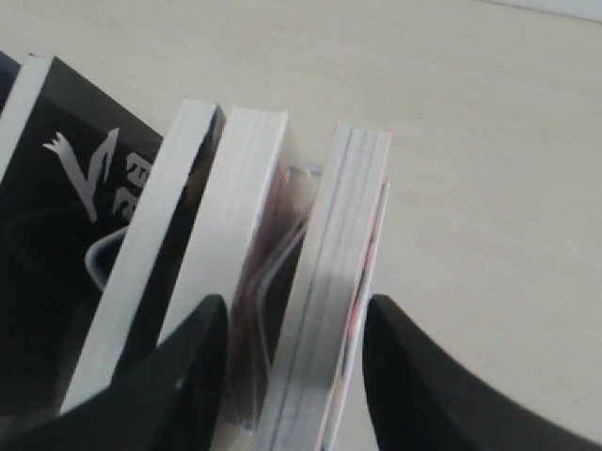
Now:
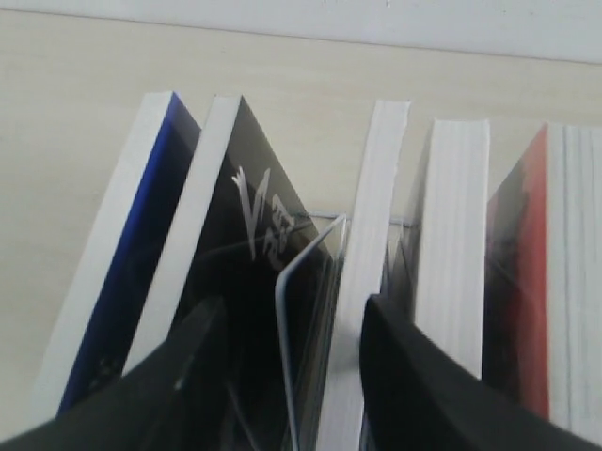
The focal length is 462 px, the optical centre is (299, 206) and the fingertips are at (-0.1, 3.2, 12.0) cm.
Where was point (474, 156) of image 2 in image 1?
[261, 152]
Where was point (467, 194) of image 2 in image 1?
[243, 194]
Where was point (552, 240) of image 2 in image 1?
[307, 249]
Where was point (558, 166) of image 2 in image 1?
[333, 171]
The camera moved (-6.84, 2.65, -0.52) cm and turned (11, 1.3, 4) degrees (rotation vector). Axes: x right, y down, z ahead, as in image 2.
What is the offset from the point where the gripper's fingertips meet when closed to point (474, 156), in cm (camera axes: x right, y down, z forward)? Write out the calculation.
Same point in image 1: (261, 152)
Lens distortion: small
Without the rotation = (261, 152) rotated by (-11, -1.3, -4) degrees = (250, 244)
Disparity in x = 250 - 474 = -224 px
Pixels from centre = 250 - 299 = -49 px
Depth = (focal length × move right - pixels from centre × move ahead) / disparity = (462 × (-6.84) - (-49) × (-0.52)) / (-224) = (-3160.08 - 25.48) / (-224) = -3185.56 / (-224) = 14.2 cm
Right of the camera = (x - centre x) × depth / focal length = (474 - 299) × 14.2 / 462 = 5.4 cm
Down from the camera = (y - centre y) × depth / focal length = (156 - 206) × 14.2 / 462 = -1.5 cm
Offset = (right, down, depth) - fingertips = (5.4, -1.5, 14.2) - (-0.1, 3.2, 12.0) = (5.5, -4.7, 2.2) cm
Between the fingers? no
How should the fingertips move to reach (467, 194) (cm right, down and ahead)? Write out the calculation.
Same point in image 1: (243, 194)
Lens distortion: small
Without the rotation = (243, 194) rotated by (-11, -1.3, -4) degrees = (234, 288)
Disparity in x = 234 - 467 = -233 px
Pixels from centre = 234 - 299 = -65 px
Depth = (focal length × move right - pixels from centre × move ahead) / disparity = (462 × (-6.84) - (-65) × (-0.52)) / (-233) = (-3160.08 - 33.8) / (-233) = -3193.88 / (-233) = 13.7 cm
Right of the camera = (x - centre x) × depth / focal length = (467 - 299) × 13.7 / 462 = 5.0 cm
Down from the camera = (y - centre y) × depth / focal length = (194 - 206) × 13.7 / 462 = -0.4 cm
Offset = (right, down, depth) - fingertips = (5.0, -0.4, 13.7) - (-0.1, 3.2, 12.0) = (5.1, -3.6, 1.7) cm
Between the fingers? no
